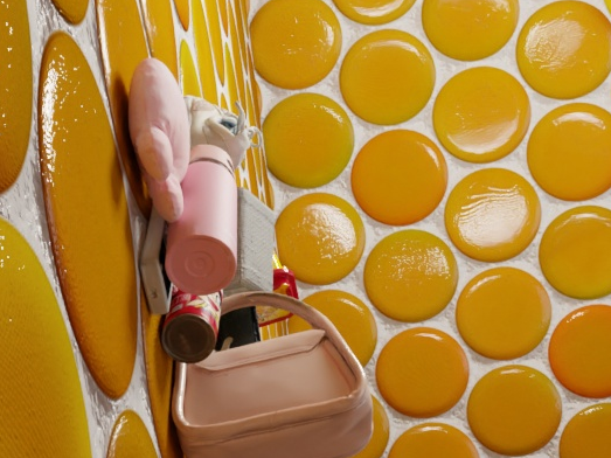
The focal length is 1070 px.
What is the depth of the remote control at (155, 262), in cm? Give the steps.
Opposite edges: (153, 209), (163, 314)
Physical size across the line of sight ≈ 10.1 cm
Size in the image = √((163 - 153)² + (314 - 209)²) = 105 px
Depth = focal length · physical size / size in the image = 1070 · 10.1 / 105 = 102.9 cm
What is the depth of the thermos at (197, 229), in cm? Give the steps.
Opposite edges: (203, 144), (201, 295)
Physical size across the line of sight ≈ 14.7 cm
Size in the image = √((203 - 201)² + (295 - 144)²) = 151 px
Depth = focal length · physical size / size in the image = 1070 · 14.7 / 151 = 104.2 cm
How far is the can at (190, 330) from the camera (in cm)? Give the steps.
Opposite edges: (184, 292), (185, 363)
Physical size across the line of sight ≈ 7.2 cm
Size in the image = √((185 - 184)² + (363 - 292)²) = 71 px
Depth = focal length · physical size / size in the image = 1070 · 7.2 / 71 = 108.5 cm
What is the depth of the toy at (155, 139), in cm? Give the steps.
Opposite edges: (157, 59), (165, 220)
Physical size across the line of sight ≈ 14.9 cm
Size in the image = √((165 - 157)² + (220 - 59)²) = 161 px
Depth = focal length · physical size / size in the image = 1070 · 14.9 / 161 = 99.0 cm
